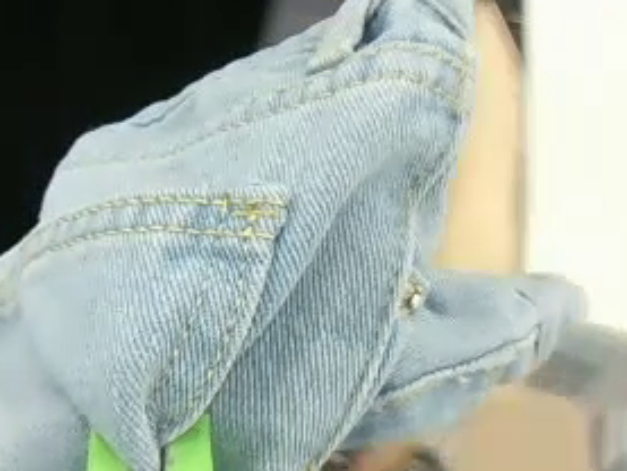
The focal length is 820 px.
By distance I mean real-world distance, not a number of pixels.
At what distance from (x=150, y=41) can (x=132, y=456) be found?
558mm

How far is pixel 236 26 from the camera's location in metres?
0.654

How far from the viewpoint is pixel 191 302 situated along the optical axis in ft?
0.421

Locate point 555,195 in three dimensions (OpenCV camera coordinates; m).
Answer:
(0.284, -0.048, 0.936)

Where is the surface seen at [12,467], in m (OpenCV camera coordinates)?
(-0.055, 0.042, 0.138)

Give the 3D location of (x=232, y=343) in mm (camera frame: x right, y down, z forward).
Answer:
(-13, 17, 129)

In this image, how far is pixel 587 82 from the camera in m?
1.071

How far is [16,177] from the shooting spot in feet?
2.430

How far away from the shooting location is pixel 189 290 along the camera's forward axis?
12.9 centimetres

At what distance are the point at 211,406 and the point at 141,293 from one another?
2.3 centimetres

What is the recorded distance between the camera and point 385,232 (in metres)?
0.137

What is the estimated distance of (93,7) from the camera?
610mm

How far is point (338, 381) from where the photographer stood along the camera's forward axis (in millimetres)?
138

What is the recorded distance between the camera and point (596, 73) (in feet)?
3.570

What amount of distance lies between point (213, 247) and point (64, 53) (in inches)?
22.25
